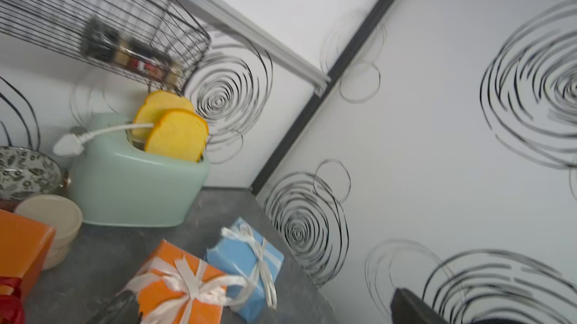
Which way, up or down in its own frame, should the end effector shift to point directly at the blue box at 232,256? down
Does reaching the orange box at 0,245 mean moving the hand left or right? left
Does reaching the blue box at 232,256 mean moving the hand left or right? left
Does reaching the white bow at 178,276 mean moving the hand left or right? left
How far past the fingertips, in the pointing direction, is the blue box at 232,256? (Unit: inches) 12 in
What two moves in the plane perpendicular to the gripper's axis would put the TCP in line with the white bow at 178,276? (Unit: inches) left 5 in; down 10 in
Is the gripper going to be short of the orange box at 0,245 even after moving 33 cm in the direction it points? no
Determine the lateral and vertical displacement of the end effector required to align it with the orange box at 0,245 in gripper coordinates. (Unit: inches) left 11 in; down 5 in
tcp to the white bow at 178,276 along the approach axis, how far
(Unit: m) 0.21 m
